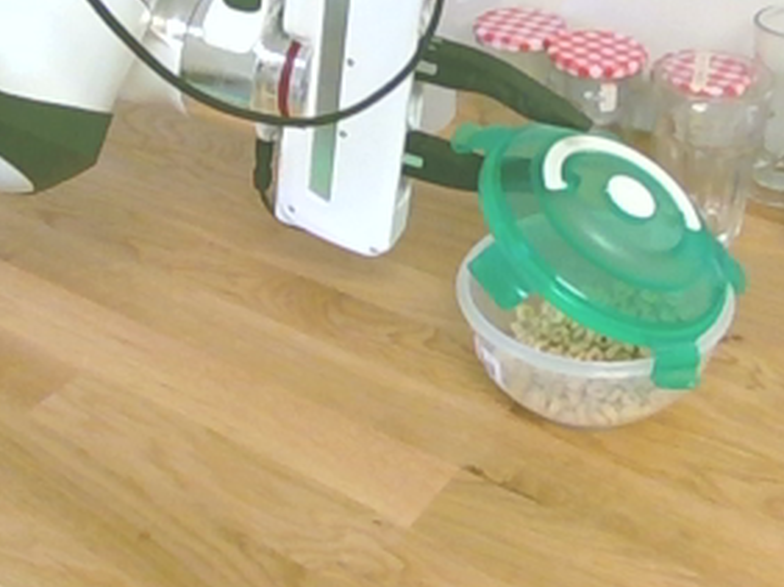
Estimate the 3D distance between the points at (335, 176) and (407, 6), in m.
0.12
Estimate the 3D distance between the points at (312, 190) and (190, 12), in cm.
12.5
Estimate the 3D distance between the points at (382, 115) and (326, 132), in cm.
4.0
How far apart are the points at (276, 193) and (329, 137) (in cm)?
5.7
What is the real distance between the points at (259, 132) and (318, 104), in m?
0.04
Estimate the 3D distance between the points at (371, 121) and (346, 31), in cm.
5.3
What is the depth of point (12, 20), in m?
0.51
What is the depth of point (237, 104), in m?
0.60
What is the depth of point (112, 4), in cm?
53.3
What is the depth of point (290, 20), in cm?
58.5
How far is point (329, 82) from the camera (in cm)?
60.9
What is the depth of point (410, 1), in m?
0.57
